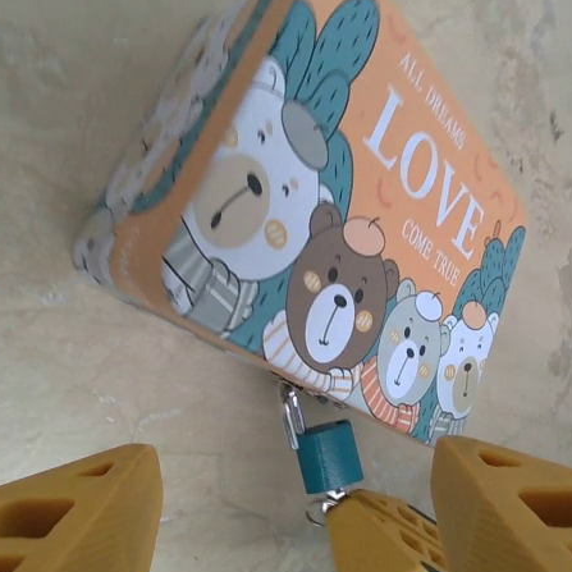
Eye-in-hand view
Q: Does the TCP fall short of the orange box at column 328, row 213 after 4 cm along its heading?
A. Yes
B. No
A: A
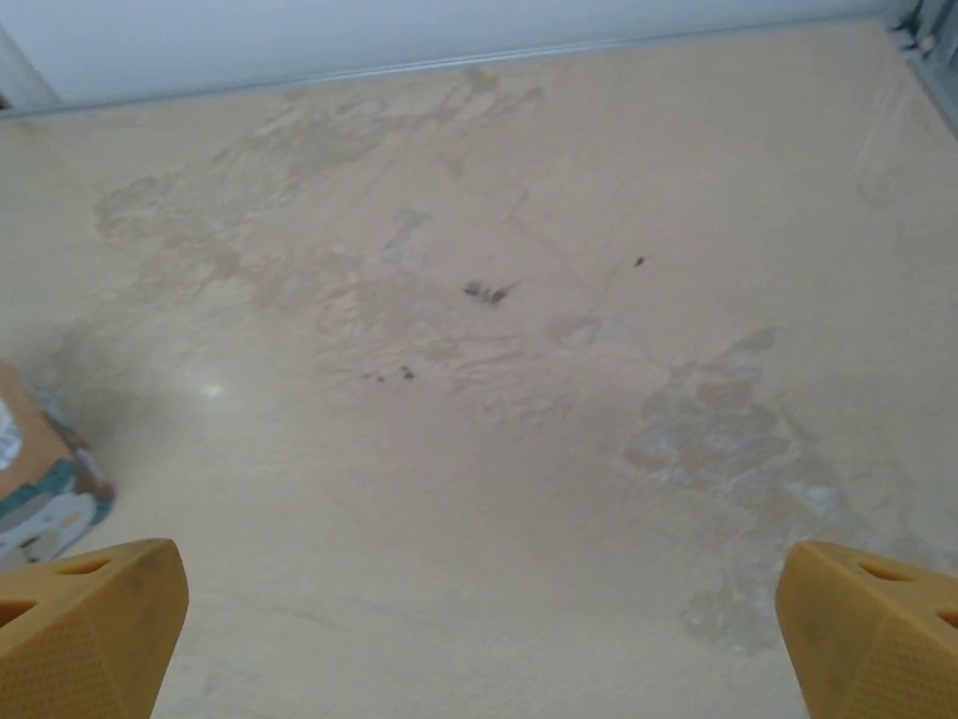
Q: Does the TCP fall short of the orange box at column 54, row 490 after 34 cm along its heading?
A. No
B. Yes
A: A
